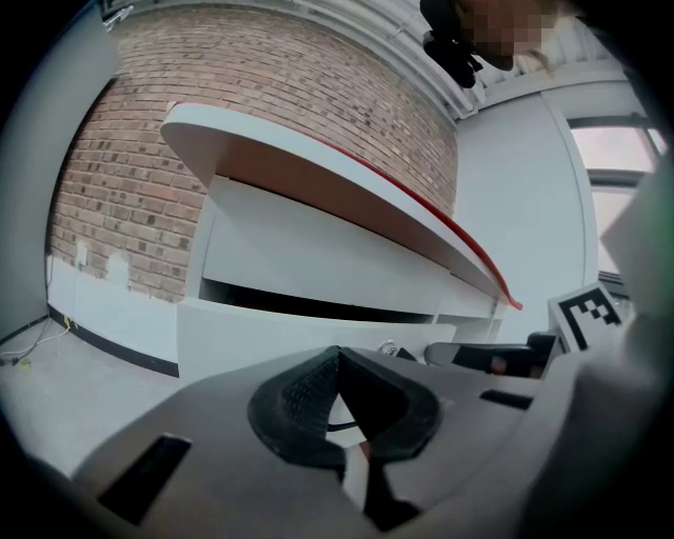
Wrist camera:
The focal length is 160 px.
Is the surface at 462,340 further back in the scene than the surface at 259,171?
yes

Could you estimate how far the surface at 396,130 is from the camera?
835 mm

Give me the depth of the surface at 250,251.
112 mm

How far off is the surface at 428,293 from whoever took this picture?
208 mm

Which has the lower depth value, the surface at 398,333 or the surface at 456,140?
the surface at 398,333

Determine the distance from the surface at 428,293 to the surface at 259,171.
239 mm

